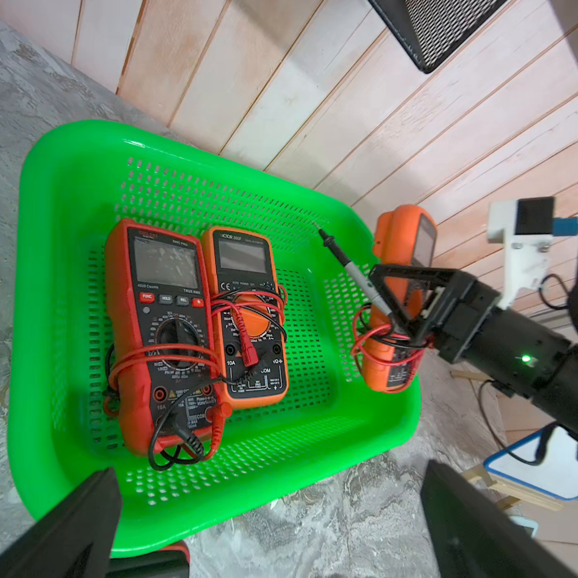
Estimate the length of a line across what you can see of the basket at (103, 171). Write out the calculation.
Real size ≈ 26.9 cm
Edge pixels: (208, 526), (226, 160)
Size in the image = √((226 - 208)² + (526 - 160)²) = 366 px
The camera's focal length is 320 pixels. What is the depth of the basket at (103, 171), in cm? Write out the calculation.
Distance from the camera = focal length · real size / size in the image = 320 · 26.9 / 366 = 23.5 cm
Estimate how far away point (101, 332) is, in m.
0.275
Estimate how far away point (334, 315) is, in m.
0.438
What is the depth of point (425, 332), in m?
0.266
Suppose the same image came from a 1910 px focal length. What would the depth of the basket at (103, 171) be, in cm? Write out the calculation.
Distance from the camera = focal length · real size / size in the image = 1910 · 26.9 / 366 = 140.4 cm
